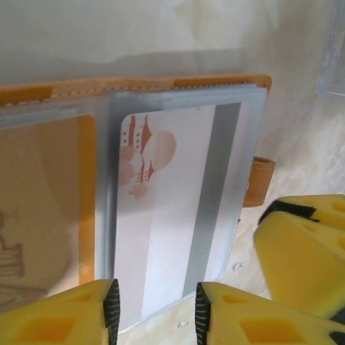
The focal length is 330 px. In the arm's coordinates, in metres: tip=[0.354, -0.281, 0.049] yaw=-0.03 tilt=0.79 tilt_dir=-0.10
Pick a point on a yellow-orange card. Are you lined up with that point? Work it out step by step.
Yellow-orange card: pixel (0, 223)
Where the gripper would land, going straight down: (115, 262)
Error right in the picture ≈ -0.030 m
Error up in the picture ≈ 0.030 m
Picture right, in the arm's axes = (cos(yaw), sin(yaw)) = (cos(-0.03), sin(-0.03)) = (1.000, -0.030)
Picture up, in the arm's axes = (-sin(yaw), cos(yaw)) = (0.030, 1.000)
Move = error right · picture right + error up · picture up = -0.030 · (1.000, -0.030) + 0.030 · (0.030, 1.000) = (-0.029, 0.031) m
Target = tip + move = (0.354, -0.281) + (-0.029, 0.031) = (0.325, -0.250) m
Length of the move = √((-0.029)² + 0.031²) = 0.042 m
Lined up (within 0.02 m)? 0.042 ≥ 0.02, so no
